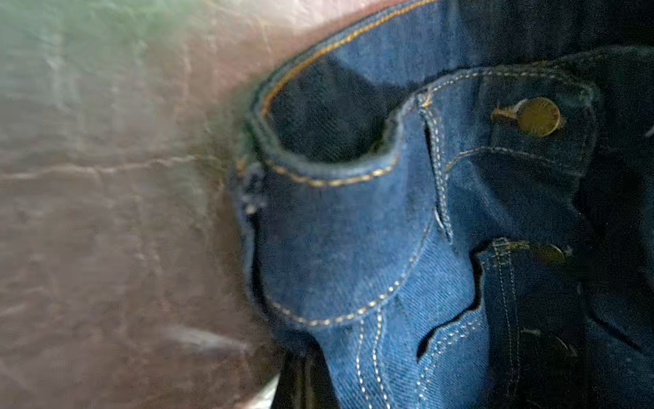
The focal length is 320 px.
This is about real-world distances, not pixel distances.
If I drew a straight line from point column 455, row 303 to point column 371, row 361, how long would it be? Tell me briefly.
Looks like 6.1 cm.
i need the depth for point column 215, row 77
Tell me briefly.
Roughly 7.6 cm.
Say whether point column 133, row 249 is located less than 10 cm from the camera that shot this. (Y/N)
Y
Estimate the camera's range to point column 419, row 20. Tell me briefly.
Maybe 10.8 cm.
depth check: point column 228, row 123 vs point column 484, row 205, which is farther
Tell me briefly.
Point column 484, row 205 is further.
